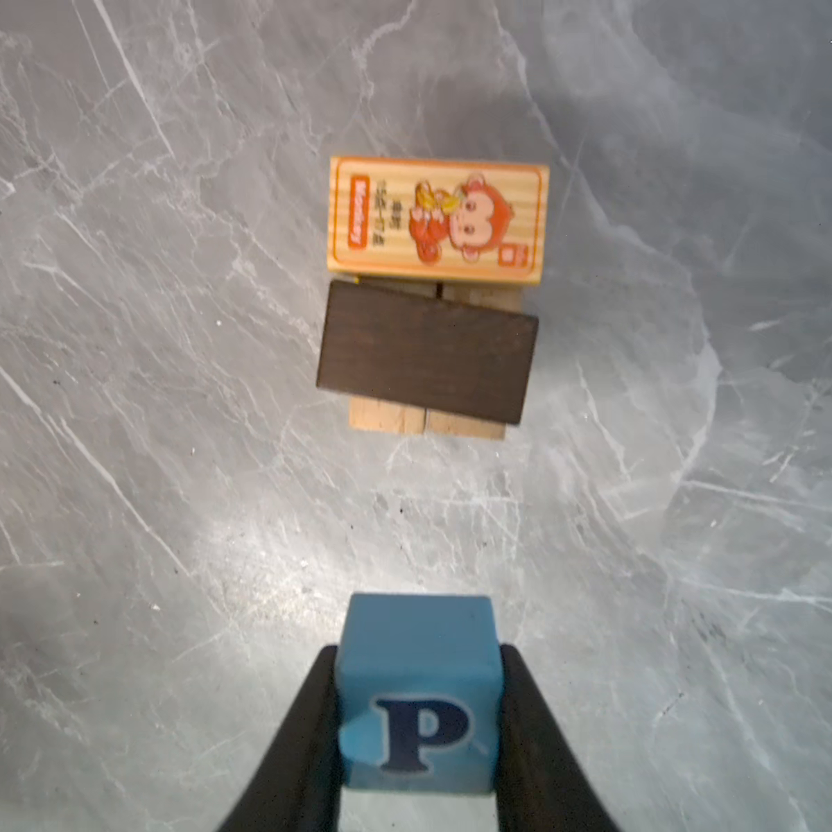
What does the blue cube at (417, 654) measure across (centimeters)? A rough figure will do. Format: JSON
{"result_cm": 3}
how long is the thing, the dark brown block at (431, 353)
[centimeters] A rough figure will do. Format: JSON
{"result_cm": 6}
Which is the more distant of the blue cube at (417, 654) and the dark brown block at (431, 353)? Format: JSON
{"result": "dark brown block"}
